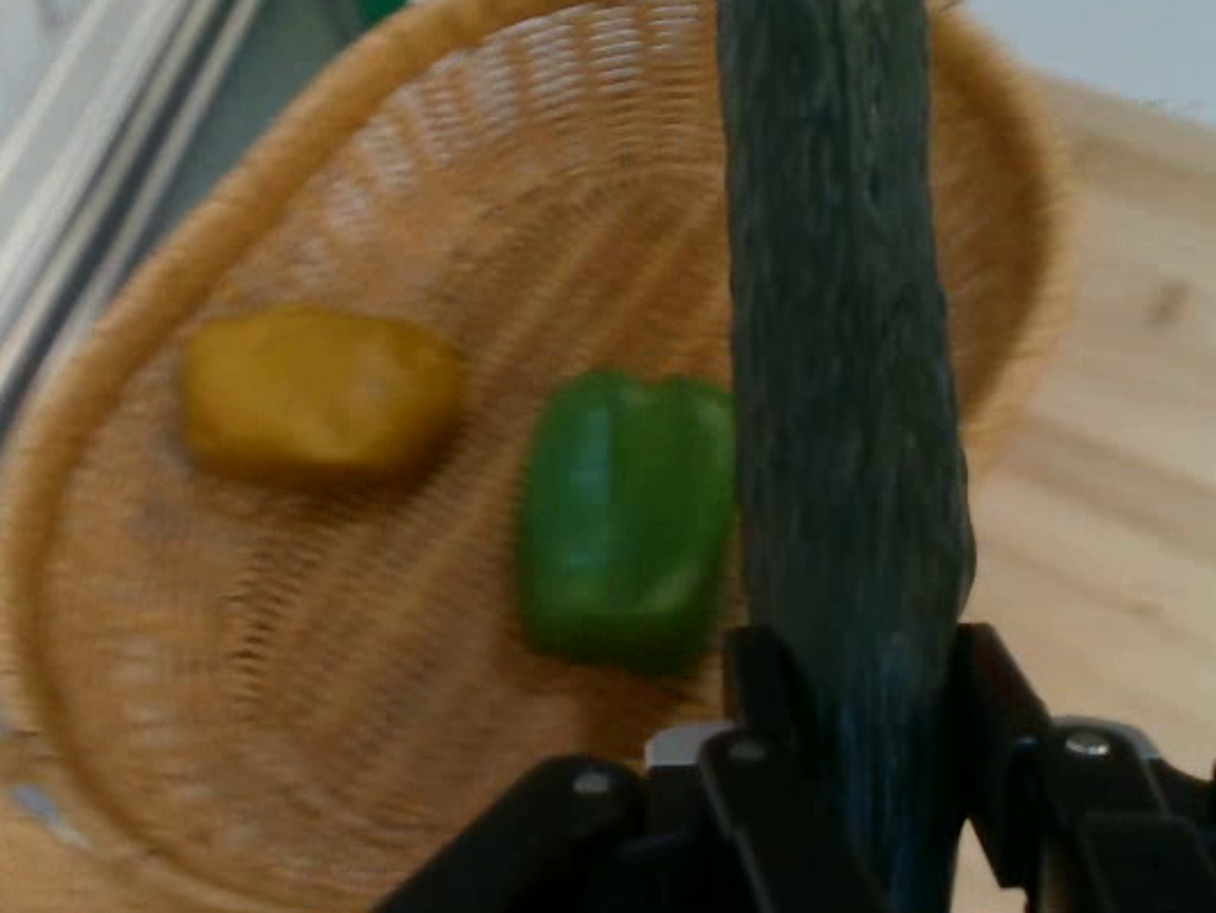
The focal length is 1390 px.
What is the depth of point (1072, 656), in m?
0.413
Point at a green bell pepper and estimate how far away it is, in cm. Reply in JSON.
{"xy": [621, 518], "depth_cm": 38.2}
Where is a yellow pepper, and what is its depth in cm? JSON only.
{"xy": [322, 396], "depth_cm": 42.9}
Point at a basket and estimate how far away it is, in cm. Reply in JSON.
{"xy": [171, 674], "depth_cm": 43.6}
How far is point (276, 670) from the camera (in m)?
0.443
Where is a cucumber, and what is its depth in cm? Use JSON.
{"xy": [837, 304], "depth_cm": 17.5}
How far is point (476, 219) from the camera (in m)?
0.511
